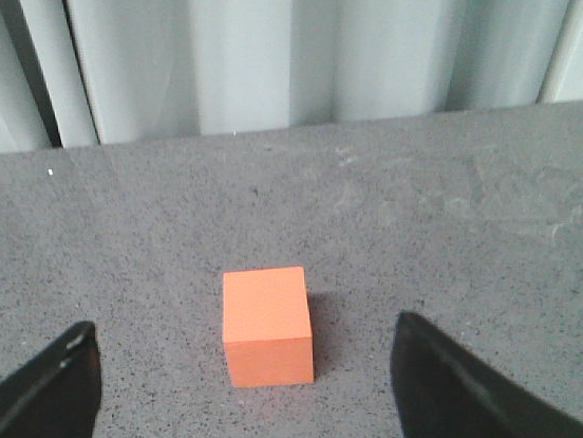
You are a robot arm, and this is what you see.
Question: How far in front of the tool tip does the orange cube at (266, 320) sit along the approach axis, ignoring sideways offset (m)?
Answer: 0.204

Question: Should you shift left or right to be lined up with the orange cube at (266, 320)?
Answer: right

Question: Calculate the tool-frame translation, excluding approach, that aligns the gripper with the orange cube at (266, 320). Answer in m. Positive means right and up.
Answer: [0.011, -0.119]

